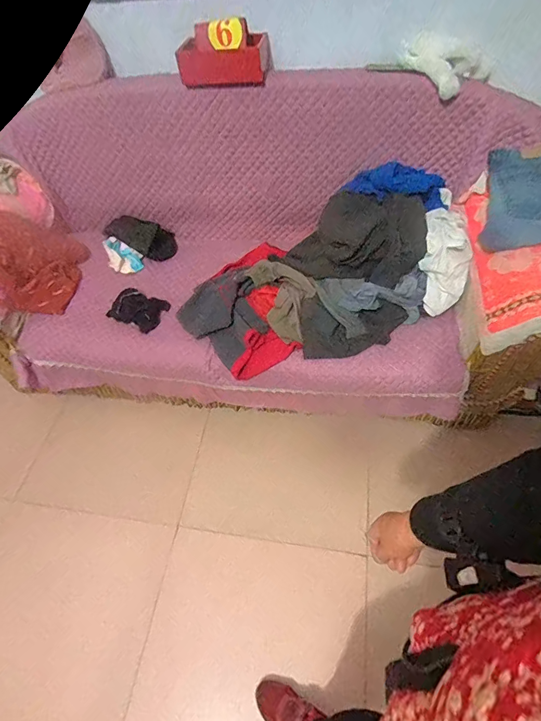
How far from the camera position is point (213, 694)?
1.02 meters

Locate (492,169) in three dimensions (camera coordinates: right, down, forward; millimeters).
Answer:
(659, -565, 1159)

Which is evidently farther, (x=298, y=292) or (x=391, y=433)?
(x=391, y=433)

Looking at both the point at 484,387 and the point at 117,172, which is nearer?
the point at 484,387

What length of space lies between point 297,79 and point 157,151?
51.9 centimetres

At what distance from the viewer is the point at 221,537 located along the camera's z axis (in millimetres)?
1232

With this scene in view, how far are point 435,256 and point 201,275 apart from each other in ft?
2.65

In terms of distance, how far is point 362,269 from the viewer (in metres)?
1.20

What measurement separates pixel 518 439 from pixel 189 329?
1123mm

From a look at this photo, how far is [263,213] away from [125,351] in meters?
0.69

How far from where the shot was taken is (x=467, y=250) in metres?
1.12

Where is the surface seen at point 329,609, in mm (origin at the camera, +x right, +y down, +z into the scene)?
(162, 690, 1082)

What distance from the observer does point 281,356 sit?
1.19m

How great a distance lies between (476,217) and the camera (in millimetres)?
1163

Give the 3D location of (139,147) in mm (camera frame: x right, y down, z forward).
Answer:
(-450, -730, 1344)

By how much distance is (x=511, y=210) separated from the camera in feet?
3.58

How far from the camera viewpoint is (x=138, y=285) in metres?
1.43

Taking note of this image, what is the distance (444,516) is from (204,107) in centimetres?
131.2

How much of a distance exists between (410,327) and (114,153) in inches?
45.65

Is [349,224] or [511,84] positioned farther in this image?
[511,84]

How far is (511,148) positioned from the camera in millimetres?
1140
